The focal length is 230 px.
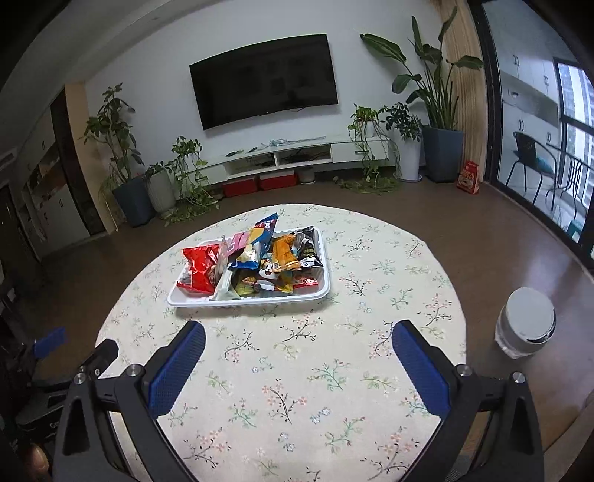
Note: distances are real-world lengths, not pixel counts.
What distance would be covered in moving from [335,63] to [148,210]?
7.946ft

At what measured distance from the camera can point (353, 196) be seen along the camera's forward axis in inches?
68.03

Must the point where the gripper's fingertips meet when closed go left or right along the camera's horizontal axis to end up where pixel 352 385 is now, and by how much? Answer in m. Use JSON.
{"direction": "right", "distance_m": 0.062}

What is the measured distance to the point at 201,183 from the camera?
1926 mm

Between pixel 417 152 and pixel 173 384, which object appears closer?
pixel 173 384

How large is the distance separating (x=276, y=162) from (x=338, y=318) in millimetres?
1854

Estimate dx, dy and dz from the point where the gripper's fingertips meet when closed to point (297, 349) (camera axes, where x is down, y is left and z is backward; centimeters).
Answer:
(8.2, 0.1, -15.0)

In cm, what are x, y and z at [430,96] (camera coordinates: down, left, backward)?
(-142.2, -116.3, -136.0)

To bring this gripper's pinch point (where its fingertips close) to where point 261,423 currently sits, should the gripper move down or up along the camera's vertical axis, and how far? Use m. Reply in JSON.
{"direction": "down", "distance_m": 0.148}

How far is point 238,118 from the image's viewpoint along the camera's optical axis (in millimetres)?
1808

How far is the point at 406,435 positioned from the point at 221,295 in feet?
1.042

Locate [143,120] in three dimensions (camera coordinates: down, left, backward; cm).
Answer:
(-146.0, 163.6, -166.7)

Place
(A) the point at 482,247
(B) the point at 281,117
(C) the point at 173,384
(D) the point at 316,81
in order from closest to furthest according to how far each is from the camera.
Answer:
(C) the point at 173,384
(A) the point at 482,247
(D) the point at 316,81
(B) the point at 281,117

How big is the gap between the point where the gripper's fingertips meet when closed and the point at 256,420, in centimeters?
17.1

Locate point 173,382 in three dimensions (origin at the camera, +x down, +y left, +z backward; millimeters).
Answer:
(49, 49, -71)

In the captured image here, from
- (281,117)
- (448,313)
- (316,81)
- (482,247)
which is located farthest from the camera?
(281,117)

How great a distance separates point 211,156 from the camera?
6.683ft

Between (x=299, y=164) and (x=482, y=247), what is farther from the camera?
(x=299, y=164)

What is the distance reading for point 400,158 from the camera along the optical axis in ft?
5.751

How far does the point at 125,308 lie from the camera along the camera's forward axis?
0.380 metres

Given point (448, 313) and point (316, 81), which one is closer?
point (448, 313)

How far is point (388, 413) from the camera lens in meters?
0.191

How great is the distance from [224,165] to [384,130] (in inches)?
58.68

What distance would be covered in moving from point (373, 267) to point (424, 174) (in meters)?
2.055

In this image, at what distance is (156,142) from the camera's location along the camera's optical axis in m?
1.834

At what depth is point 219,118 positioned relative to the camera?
5.875 feet

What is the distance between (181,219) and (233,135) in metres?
0.964
